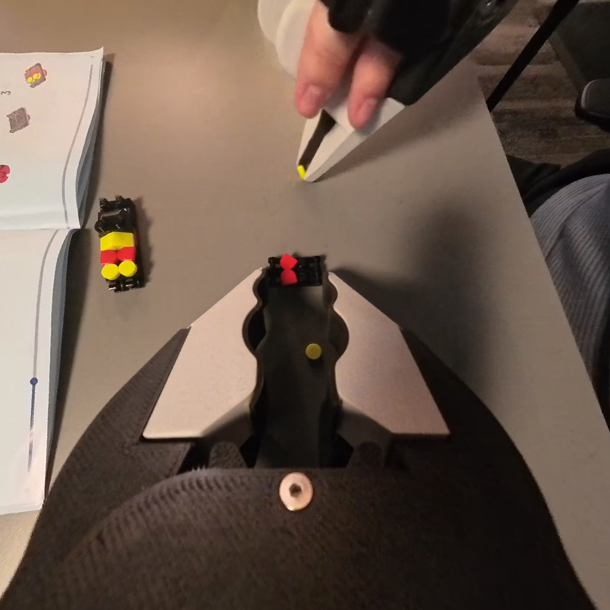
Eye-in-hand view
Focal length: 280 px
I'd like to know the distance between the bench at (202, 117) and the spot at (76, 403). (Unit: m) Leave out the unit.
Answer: 0.183
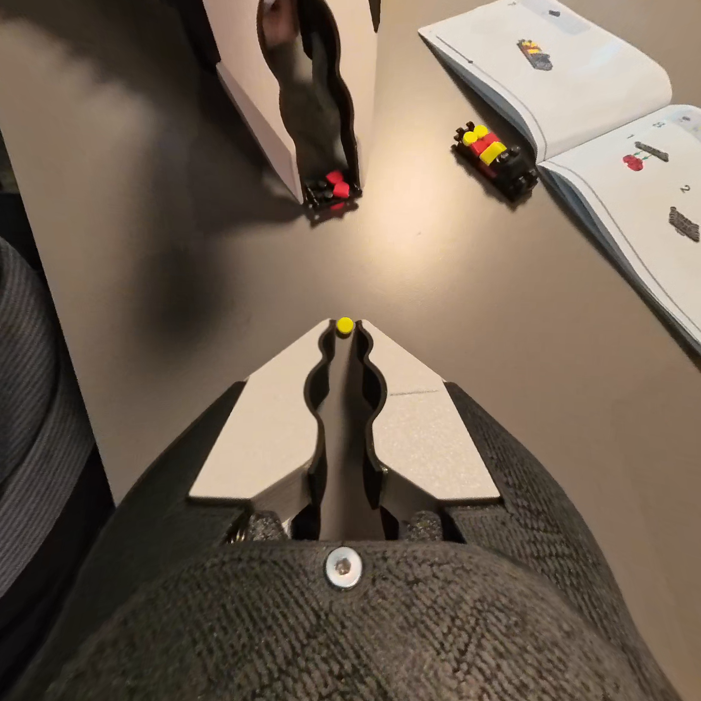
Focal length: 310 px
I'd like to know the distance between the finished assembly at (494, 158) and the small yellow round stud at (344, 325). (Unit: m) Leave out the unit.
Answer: 0.127
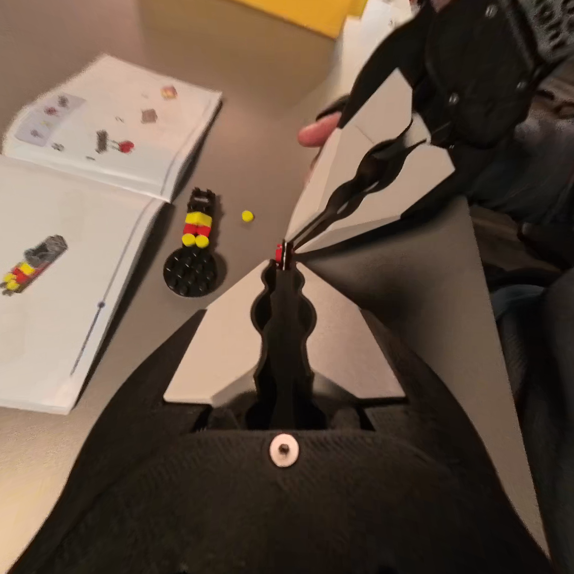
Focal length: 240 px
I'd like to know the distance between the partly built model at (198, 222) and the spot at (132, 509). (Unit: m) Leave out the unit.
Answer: 0.145
